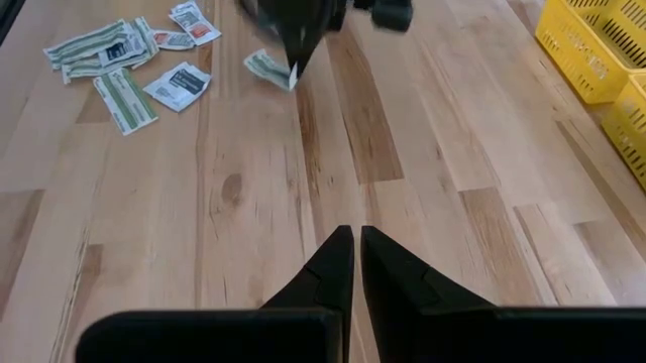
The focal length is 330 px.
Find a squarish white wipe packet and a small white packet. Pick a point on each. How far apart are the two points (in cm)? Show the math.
Squarish white wipe packet: at (187, 15), depth: about 39.4 cm
Small white packet: at (178, 89), depth: about 33.4 cm
Gap in the image plane: about 10.8 cm
Depth gap = 39.4 - 33.4 = 6.0 cm
Distance = sqrt(gap in the image plane^2 + depth gap^2) = sqrt(10.8^2 + 6.0^2) = 12.4 cm
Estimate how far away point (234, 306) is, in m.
0.233
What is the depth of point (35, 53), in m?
0.351
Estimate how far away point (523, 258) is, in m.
0.262
